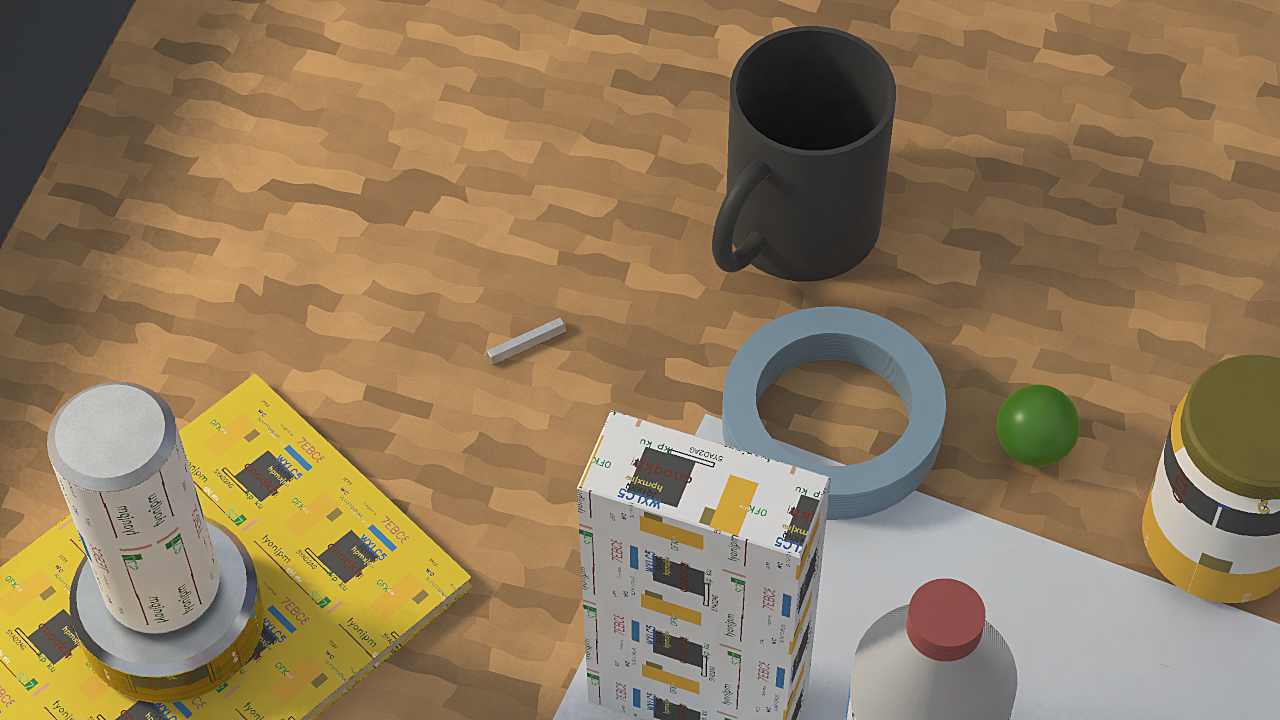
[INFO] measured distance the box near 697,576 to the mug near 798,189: 1 ft.
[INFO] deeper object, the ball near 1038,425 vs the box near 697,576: The ball.
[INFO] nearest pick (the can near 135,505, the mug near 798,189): The can.
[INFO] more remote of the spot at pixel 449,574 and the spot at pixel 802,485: The spot at pixel 449,574.
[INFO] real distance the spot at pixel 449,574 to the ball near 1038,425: 1 ft.
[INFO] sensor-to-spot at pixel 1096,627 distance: 4 ft.
